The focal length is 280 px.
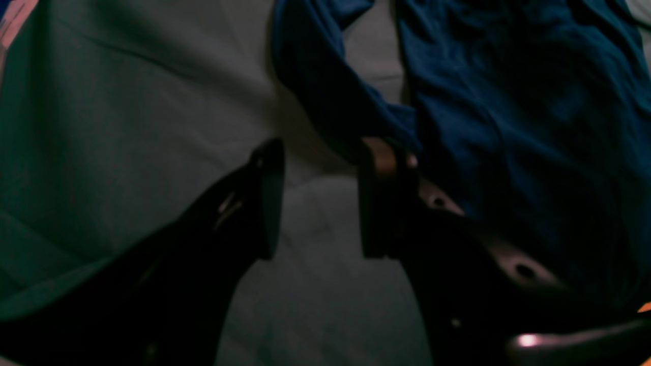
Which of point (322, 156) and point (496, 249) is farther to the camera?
point (322, 156)

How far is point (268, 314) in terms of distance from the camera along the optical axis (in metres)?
0.16

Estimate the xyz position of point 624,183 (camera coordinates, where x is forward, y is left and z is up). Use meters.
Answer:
(0.212, -0.229, 0.002)

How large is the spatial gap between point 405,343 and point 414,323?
13 millimetres

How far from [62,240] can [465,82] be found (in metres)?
0.32

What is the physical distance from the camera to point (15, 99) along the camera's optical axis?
0.19 m

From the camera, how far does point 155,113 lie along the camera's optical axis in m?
0.20

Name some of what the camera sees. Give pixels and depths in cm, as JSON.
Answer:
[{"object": "shirt", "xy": [509, 102], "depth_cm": 24.1}]

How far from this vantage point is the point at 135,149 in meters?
0.19

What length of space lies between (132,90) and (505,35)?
1.103ft

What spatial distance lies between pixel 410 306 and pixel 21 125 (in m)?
0.29

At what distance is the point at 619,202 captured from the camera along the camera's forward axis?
0.669 feet

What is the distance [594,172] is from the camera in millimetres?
214

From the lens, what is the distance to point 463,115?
0.22 meters

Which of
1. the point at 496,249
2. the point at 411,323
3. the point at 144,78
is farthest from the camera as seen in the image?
the point at 144,78

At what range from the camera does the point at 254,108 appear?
214mm

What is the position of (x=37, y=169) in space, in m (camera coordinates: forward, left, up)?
(0.177, 0.192, 0.011)
